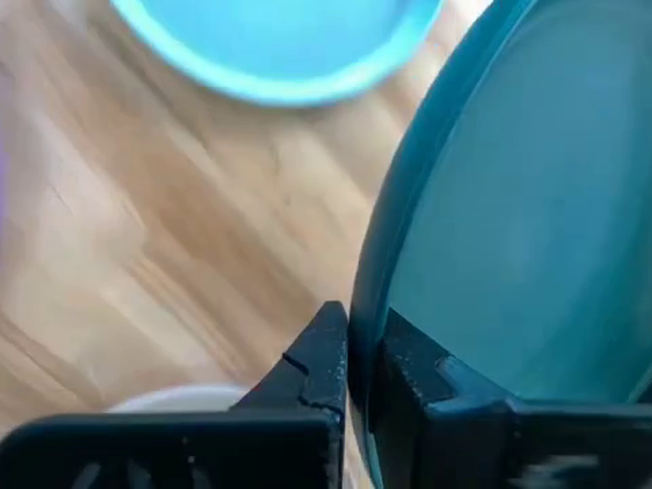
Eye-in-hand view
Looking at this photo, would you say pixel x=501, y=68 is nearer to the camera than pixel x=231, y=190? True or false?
True

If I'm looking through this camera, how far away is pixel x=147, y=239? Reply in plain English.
0.219 m or so.

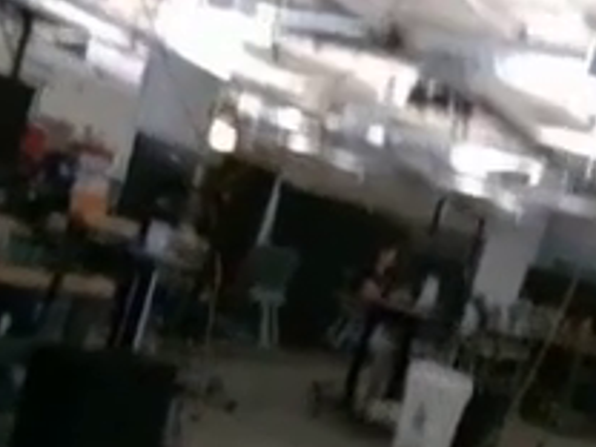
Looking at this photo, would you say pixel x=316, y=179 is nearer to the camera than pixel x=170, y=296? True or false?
False

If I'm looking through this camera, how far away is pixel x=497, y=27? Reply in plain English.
5.485 m or so.

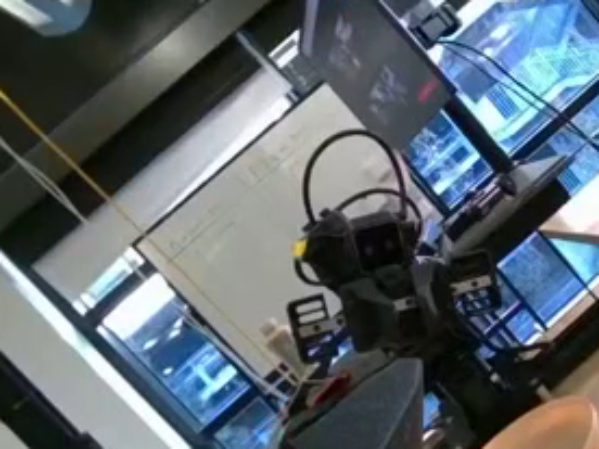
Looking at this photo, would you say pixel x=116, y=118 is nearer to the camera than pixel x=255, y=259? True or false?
False

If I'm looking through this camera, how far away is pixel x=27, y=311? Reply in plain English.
2.838 m or so.

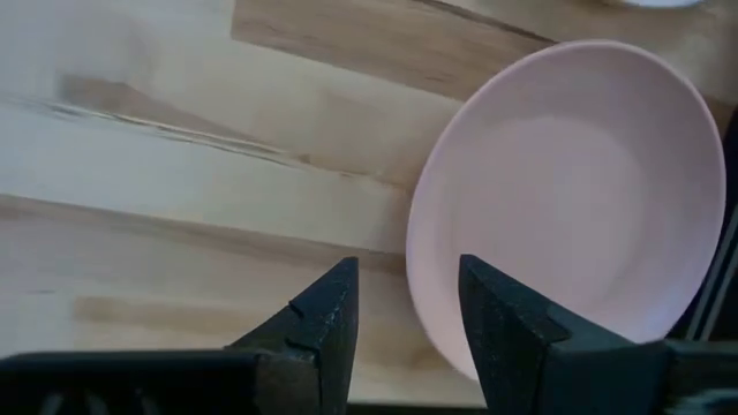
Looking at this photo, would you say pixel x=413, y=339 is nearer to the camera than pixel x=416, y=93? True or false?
False

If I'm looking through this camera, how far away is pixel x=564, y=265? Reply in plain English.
0.240 m or so.

